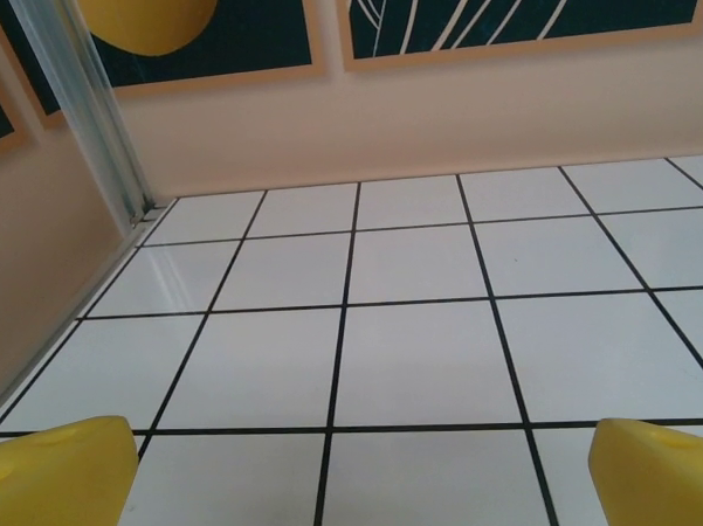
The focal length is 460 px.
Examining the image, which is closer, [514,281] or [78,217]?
[514,281]

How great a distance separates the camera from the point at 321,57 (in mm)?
458

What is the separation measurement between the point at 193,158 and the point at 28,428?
338 mm

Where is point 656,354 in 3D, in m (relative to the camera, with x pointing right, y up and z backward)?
(0.169, -0.051, -0.252)

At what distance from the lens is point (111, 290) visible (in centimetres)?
37.4

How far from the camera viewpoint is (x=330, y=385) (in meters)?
0.264

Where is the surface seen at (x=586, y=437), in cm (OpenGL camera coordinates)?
(11.2, -8.4, -21.7)

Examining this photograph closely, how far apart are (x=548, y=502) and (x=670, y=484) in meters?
0.146

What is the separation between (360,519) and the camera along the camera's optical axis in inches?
7.82

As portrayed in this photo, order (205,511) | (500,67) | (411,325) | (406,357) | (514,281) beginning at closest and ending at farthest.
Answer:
(205,511)
(406,357)
(411,325)
(514,281)
(500,67)

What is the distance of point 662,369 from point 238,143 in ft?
1.445

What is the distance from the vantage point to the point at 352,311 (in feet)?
1.035

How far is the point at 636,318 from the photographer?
27.7cm

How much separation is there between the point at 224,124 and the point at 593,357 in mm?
420

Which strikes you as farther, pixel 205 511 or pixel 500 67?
pixel 500 67

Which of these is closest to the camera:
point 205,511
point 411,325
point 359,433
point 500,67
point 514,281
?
point 205,511

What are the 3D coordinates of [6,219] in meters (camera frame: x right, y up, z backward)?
(-0.284, 0.036, -0.380)

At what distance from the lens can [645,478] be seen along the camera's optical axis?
0.251ft

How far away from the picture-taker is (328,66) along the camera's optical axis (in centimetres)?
46.1

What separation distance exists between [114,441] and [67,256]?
415 mm

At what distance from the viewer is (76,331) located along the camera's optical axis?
33.6 centimetres

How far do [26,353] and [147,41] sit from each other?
1.037 feet
